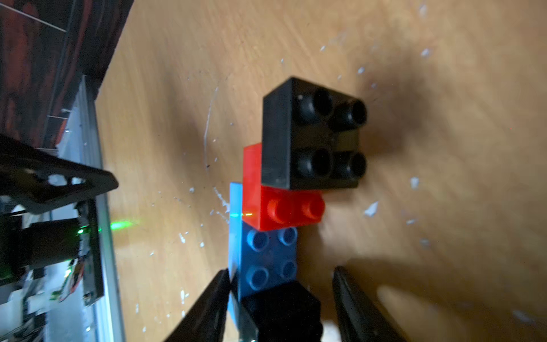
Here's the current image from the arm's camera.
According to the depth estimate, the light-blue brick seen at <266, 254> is 9 cm from the camera.
